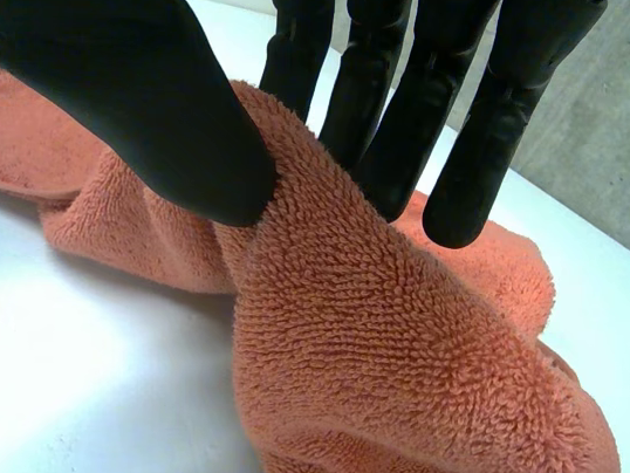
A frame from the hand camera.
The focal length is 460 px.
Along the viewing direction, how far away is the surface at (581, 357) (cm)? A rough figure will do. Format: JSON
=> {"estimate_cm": 41}
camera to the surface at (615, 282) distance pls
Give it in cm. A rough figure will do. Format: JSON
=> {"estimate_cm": 51}
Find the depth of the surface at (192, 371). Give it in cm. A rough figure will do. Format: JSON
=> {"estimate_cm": 19}
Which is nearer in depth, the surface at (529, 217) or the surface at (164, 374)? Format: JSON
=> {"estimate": "surface at (164, 374)"}
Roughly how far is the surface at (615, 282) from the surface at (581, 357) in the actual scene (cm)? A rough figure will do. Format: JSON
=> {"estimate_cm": 15}
